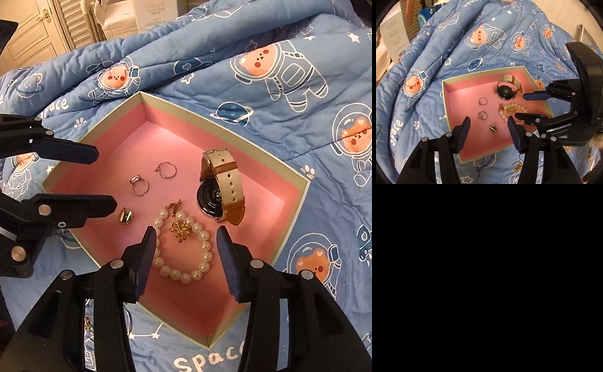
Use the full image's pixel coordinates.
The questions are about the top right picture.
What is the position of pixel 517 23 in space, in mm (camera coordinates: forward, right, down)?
(192, 88, -223)

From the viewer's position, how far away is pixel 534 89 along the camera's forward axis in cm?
19.3

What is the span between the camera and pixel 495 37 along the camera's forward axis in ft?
0.639

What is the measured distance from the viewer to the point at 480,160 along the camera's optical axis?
0.431 feet

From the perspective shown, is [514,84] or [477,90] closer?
[514,84]

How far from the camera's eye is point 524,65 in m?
0.280

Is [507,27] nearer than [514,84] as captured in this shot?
No

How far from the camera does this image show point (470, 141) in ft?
0.486

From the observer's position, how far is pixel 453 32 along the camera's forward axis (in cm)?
15.3

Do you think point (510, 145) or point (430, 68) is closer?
point (510, 145)

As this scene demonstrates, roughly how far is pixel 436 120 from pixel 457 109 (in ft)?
0.177

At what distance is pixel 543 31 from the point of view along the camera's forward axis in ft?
0.797

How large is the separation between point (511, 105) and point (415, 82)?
228 mm

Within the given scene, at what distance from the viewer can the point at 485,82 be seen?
211 mm

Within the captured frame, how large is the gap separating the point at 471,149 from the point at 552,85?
202mm

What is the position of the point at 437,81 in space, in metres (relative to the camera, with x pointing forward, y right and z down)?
(0.192, -0.132, -0.036)

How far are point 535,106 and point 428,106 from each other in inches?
10.17
